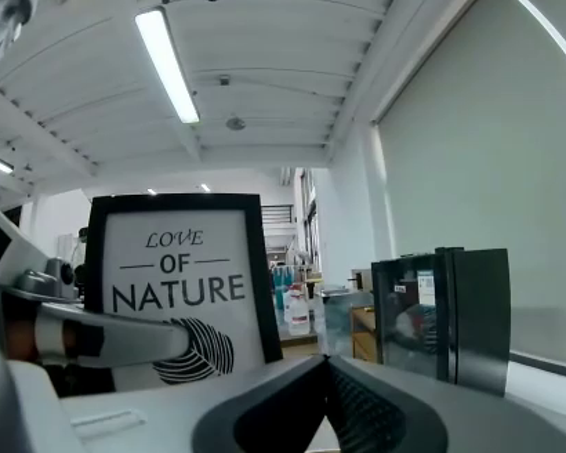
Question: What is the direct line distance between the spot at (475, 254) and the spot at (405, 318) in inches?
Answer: around 12 inches

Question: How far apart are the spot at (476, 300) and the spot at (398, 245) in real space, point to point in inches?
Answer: around 53 inches

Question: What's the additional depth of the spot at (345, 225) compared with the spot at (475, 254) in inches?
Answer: around 82 inches

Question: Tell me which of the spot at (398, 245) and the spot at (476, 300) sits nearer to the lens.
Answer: the spot at (476, 300)

